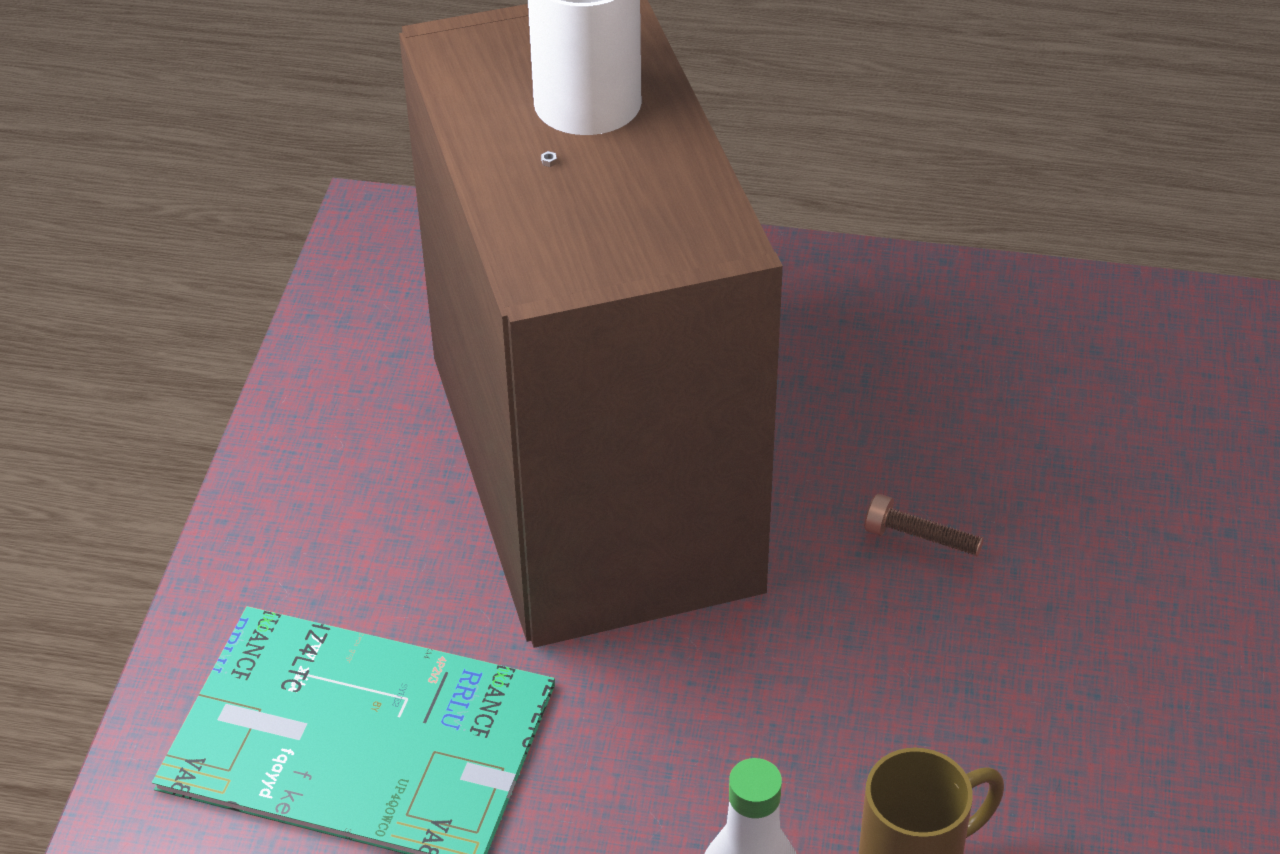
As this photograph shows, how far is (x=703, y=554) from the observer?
1609 millimetres

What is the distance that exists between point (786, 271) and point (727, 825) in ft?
2.360

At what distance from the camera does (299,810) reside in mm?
1521

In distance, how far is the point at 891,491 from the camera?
173.3 cm

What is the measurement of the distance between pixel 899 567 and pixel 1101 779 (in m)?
0.231

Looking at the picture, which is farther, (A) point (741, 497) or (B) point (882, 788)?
(A) point (741, 497)

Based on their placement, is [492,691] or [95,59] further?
[95,59]

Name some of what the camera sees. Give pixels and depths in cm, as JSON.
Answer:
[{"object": "bolt", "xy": [917, 526], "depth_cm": 168.0}]

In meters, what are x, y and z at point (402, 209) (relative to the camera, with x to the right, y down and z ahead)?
(-0.212, -0.194, 1.974)

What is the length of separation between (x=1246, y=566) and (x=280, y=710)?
2.393 ft

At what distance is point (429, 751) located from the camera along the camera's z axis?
5.099 ft

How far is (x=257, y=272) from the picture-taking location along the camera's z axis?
3014 millimetres

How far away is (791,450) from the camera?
69.48 inches

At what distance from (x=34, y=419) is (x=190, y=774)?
4.542 feet

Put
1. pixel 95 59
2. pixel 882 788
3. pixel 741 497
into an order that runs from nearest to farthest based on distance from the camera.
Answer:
pixel 882 788 → pixel 741 497 → pixel 95 59

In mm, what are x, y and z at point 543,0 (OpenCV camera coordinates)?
(-63, -280, 1453)

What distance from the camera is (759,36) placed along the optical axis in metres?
3.374

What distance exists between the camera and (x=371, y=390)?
5.959 ft
